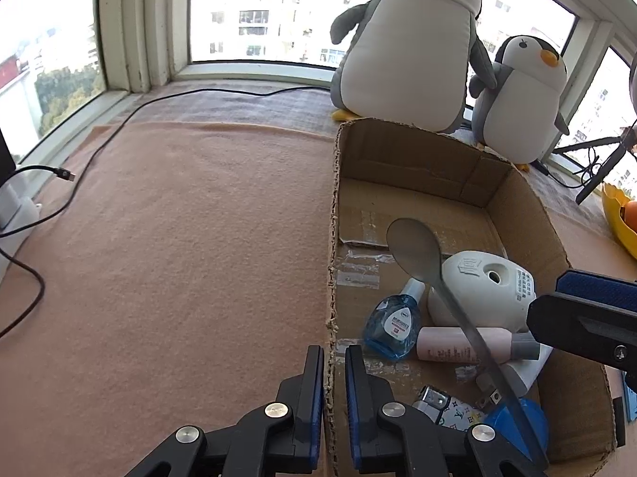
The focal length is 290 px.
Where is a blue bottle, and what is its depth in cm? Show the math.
Location: (391, 334)
Opposite edges: (374, 309), (421, 325)
Apparent size = √((421 - 374)² + (325 - 309)²) = 50 px
Actual size ≈ 2.9 cm
Distance from the camera = focal length × actual size / apparent size = 290 × 2.9 / 50 = 16.8 cm
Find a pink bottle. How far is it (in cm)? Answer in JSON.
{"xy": [448, 344], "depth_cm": 14.8}
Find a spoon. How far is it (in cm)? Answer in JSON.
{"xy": [414, 247], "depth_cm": 21.0}
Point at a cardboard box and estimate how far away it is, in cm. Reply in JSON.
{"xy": [393, 170], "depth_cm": 24.2}
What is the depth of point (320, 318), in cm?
17.6
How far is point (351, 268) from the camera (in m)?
0.193
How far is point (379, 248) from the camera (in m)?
0.206
